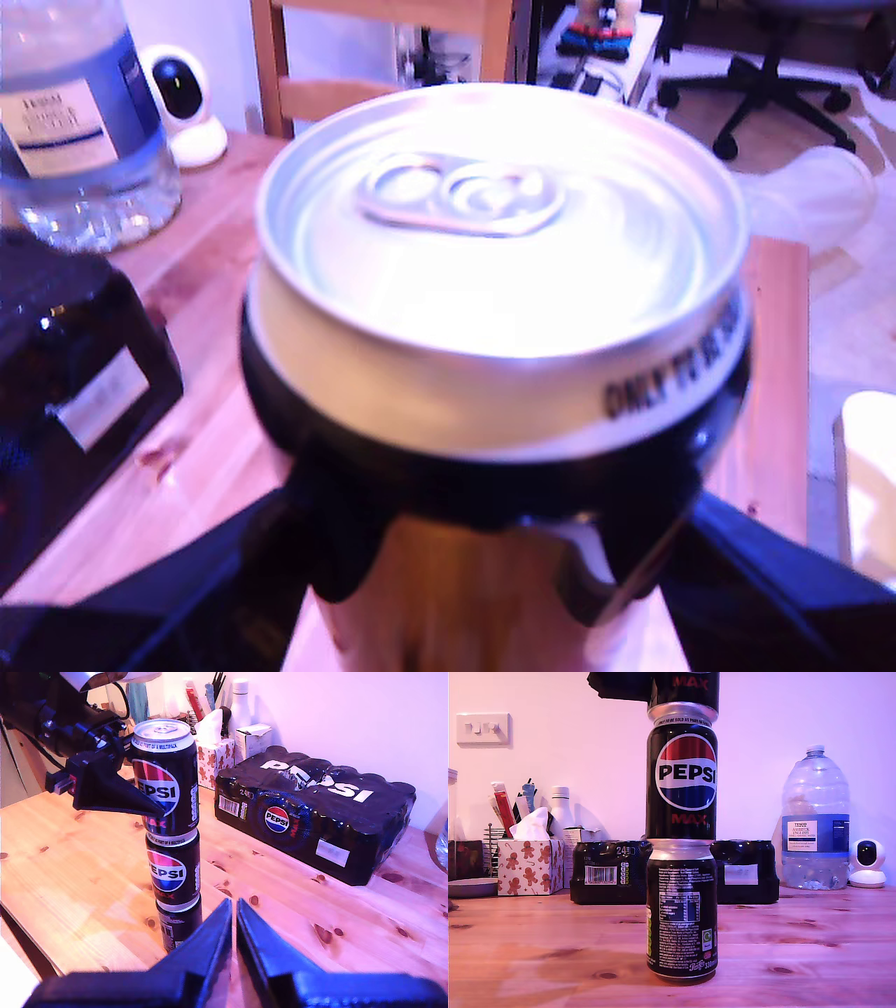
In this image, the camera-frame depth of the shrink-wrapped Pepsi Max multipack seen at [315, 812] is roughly 60.3 centimetres.
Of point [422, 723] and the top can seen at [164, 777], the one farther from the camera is point [422, 723].
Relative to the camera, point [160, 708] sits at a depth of 106.9 centimetres.
